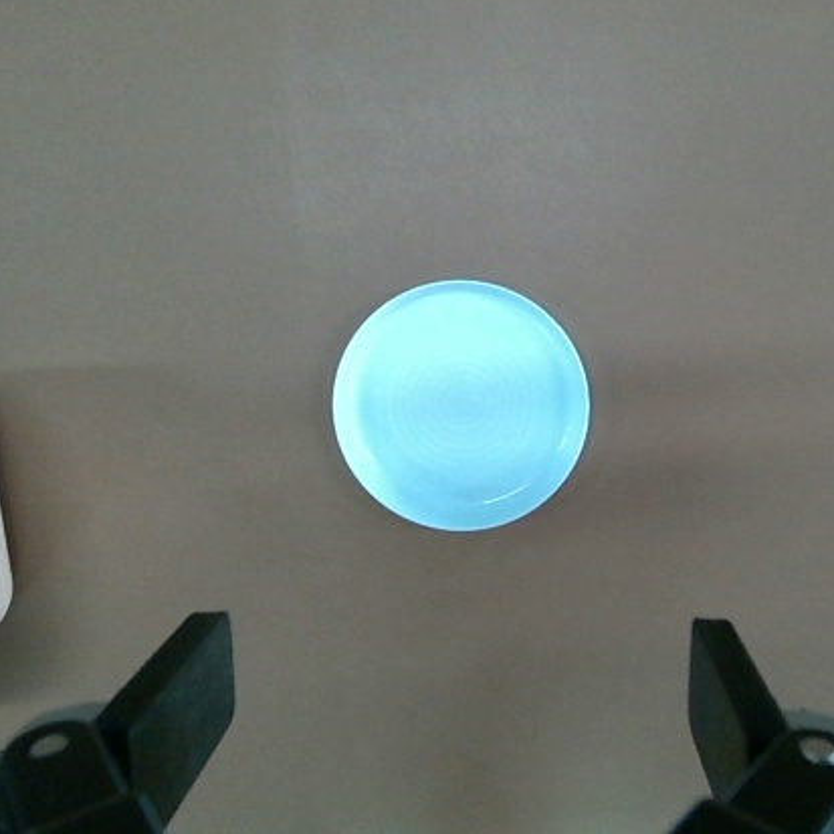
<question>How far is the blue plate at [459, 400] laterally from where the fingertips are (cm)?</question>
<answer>3.0cm left</answer>
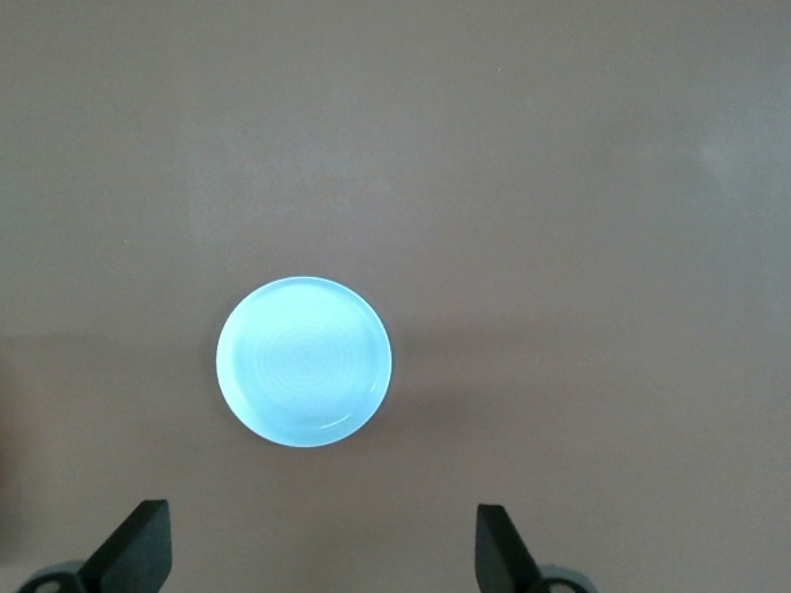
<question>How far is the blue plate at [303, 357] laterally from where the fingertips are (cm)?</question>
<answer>5.0cm left</answer>
